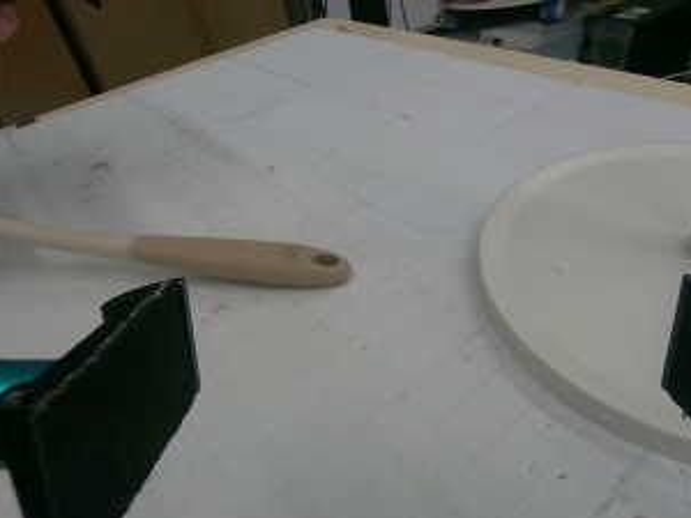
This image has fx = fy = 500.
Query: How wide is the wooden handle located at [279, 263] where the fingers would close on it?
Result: 2.0 cm
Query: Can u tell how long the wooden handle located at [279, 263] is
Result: 11.8 cm
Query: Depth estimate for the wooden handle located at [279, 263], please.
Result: 24.9 cm
